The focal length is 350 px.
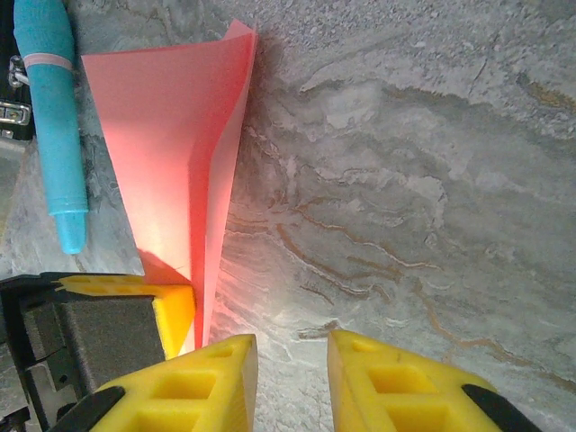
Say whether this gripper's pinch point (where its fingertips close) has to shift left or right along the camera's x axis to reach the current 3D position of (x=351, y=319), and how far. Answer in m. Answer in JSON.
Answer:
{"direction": "right", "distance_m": 0.023}

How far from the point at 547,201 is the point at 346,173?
6.5cm

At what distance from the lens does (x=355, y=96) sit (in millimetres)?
133

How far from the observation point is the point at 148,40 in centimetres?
23.9

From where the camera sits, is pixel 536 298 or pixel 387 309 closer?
pixel 536 298

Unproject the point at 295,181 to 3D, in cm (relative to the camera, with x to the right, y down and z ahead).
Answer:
(0.3, -1.5, 15.4)

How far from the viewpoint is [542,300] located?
96mm

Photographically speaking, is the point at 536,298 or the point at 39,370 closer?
the point at 536,298

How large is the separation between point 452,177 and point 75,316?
14.5 centimetres

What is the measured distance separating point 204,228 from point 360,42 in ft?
0.363

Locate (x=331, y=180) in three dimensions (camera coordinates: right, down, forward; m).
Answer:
(0.017, -0.014, 0.142)

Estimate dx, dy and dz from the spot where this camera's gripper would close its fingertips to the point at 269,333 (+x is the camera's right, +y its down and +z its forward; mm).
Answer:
(-11, 21, 76)

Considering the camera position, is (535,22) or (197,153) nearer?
(535,22)

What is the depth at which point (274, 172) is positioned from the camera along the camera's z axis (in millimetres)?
163

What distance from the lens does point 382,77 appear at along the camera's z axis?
0.410 feet

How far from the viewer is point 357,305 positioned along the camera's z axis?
0.445 feet

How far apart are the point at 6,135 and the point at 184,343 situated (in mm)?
407

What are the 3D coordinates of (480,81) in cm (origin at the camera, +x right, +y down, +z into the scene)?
(5.7, -4.0, 10.4)

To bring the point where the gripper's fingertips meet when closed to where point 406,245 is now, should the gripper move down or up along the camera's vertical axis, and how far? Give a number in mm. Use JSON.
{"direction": "up", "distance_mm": 25}

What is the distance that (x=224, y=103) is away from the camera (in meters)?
0.171

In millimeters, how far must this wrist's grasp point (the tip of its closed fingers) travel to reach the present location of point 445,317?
54

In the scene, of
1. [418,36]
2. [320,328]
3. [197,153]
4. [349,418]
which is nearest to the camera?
[349,418]

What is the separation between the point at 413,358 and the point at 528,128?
71 mm

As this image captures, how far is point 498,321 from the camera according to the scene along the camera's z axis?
0.339 ft

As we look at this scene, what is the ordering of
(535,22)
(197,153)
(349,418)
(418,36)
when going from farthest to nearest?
(197,153) > (418,36) > (535,22) > (349,418)

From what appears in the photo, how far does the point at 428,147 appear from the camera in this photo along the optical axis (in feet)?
0.377

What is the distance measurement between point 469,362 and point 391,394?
63 millimetres
